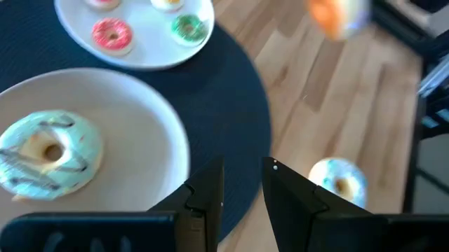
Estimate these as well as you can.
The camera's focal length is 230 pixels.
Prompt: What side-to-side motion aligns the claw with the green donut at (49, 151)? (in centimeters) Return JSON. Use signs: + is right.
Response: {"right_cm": -17.5}

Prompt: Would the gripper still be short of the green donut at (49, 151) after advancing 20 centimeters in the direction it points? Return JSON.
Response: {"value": false}

